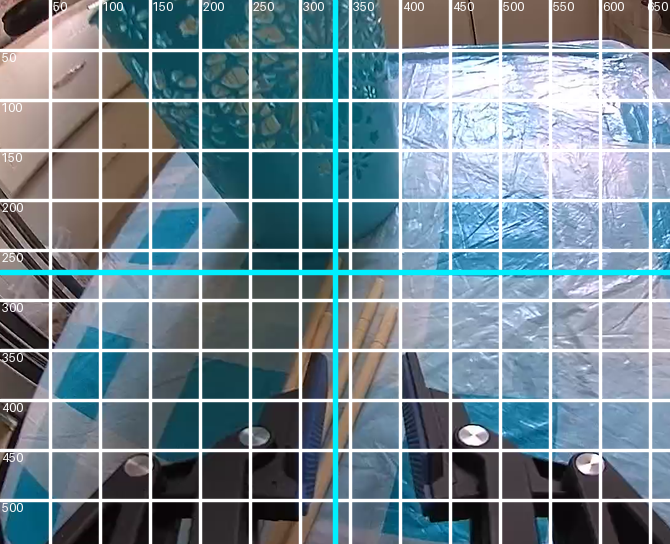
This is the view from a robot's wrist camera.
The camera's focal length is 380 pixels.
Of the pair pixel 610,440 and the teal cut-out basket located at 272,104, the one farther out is the teal cut-out basket located at 272,104.
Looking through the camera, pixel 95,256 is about 43 inches away.
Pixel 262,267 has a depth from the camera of 8 inches.
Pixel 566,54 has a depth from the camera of 11 inches.
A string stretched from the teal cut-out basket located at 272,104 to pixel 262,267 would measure 4 inches.
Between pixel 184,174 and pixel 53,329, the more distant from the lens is pixel 53,329.
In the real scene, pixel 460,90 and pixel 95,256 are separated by 48 inches, point to point.
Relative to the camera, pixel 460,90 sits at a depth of 11 inches.
